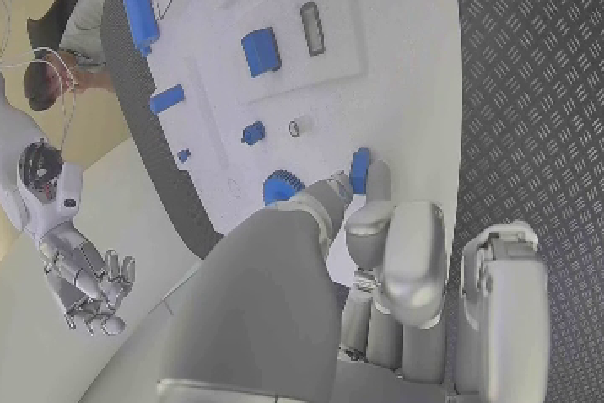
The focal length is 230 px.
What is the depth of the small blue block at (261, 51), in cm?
12.7
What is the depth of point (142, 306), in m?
1.168
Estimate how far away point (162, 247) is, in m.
1.315
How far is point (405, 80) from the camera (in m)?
0.108
